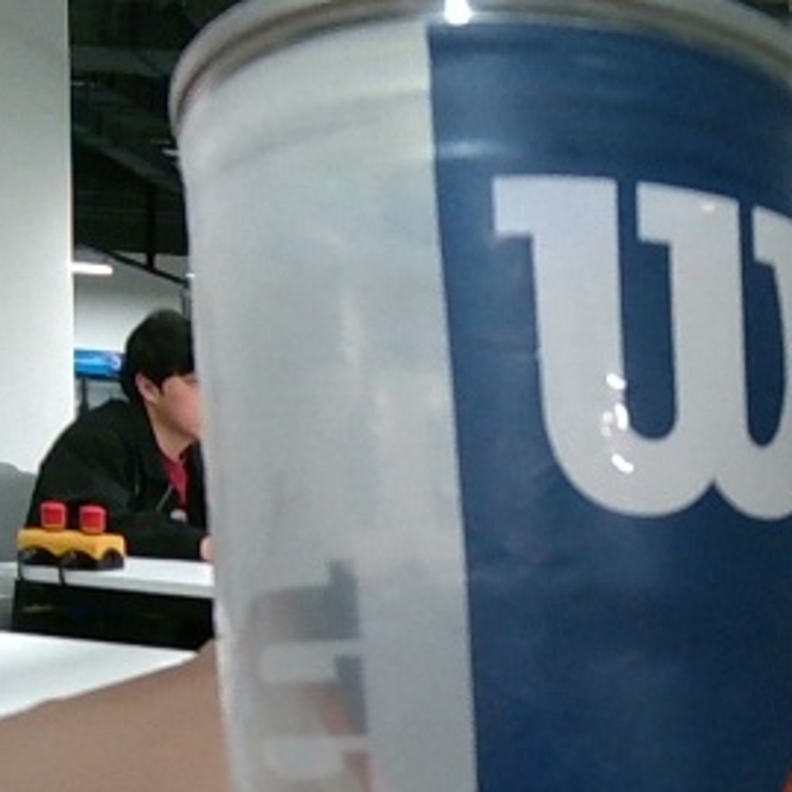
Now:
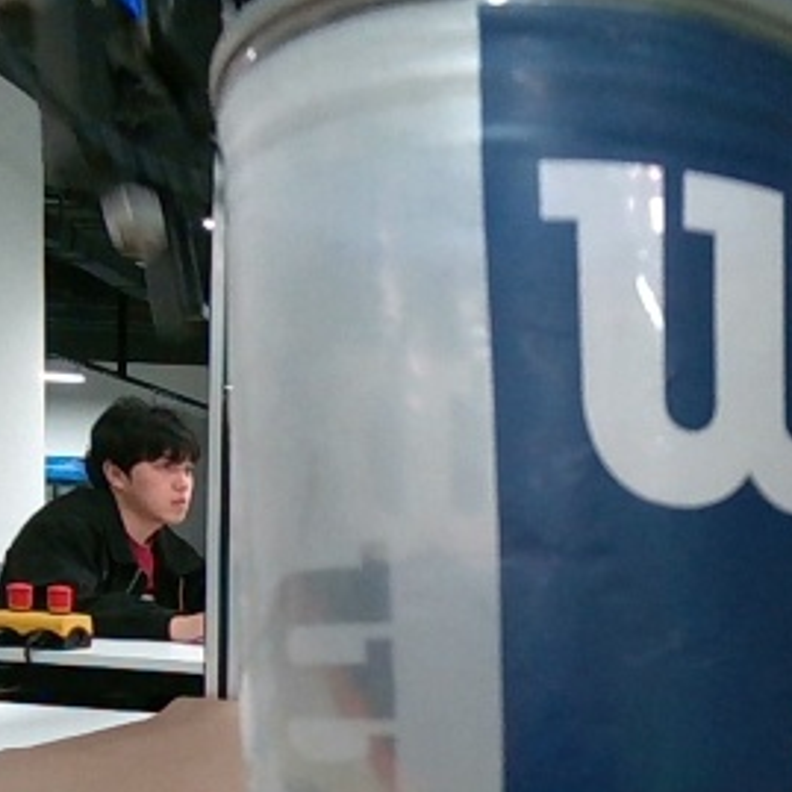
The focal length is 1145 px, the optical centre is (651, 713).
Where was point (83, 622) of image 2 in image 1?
[116, 543]
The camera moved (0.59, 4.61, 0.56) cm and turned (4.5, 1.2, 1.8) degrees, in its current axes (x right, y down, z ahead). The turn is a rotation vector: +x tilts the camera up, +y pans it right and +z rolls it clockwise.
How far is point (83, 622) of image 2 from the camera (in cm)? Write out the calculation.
In image 1: (116, 543)
Lens distortion: small
Corrected for the turn = (116, 543) rotated by (-4.5, -1.2, -1.8) degrees = (87, 650)
Shift in y = 650 - 622 = 28 px
Pixels from centre = 650 - 713 = -63 px
Depth = (focal length × move down - pixels from centre × move ahead) / shift = (1145 × 4.61 - (-63) × 0.56) / 28 = (5278.45 - (-35.28)) / 28 = 5313.73 / 28 = 189.8 cm
